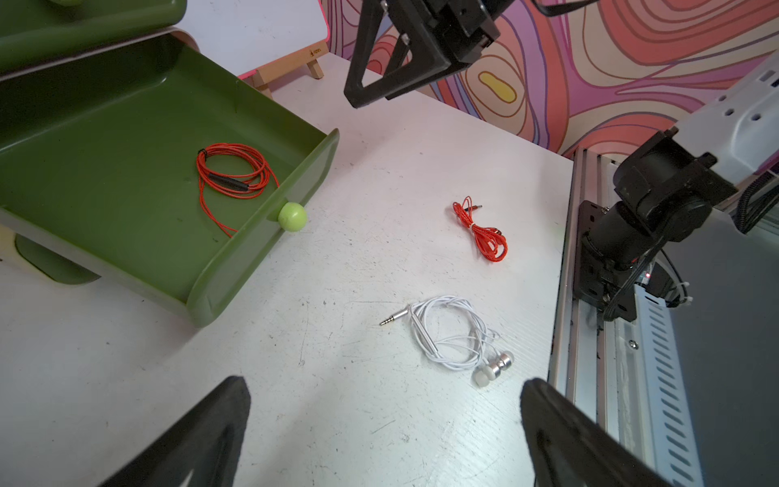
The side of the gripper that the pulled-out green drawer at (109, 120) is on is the left.
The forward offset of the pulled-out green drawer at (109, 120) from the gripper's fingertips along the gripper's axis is 18.9 centimeters.
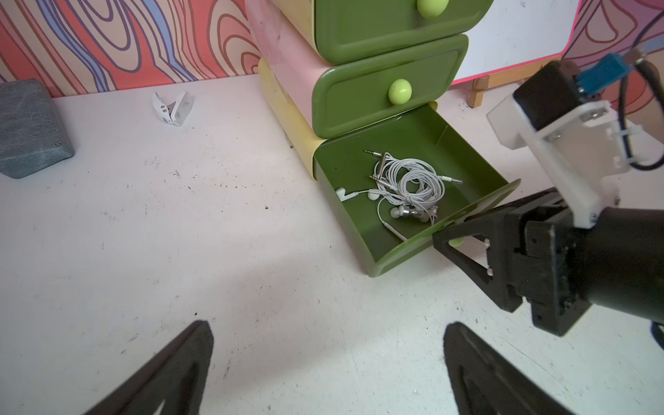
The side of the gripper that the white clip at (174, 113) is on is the left.
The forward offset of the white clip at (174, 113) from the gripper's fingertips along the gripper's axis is 30.2 centimeters.
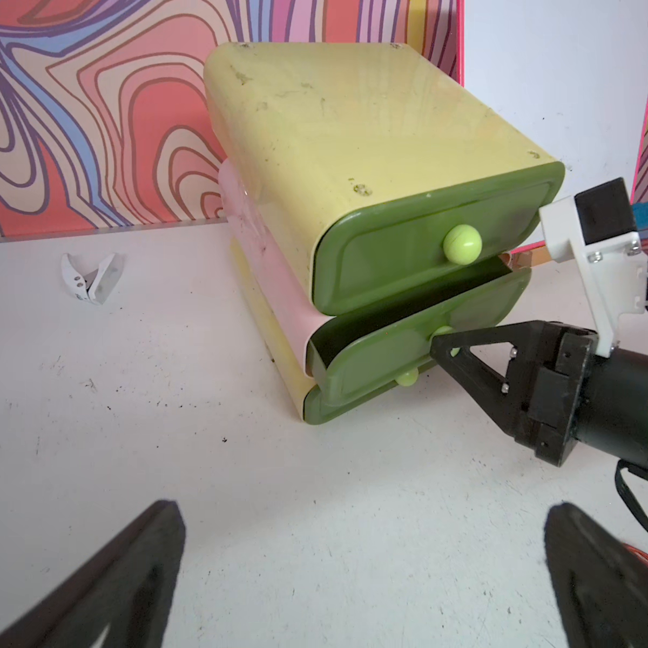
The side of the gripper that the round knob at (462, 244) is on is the right.
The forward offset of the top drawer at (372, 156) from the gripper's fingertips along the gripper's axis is 16.0 centimeters.
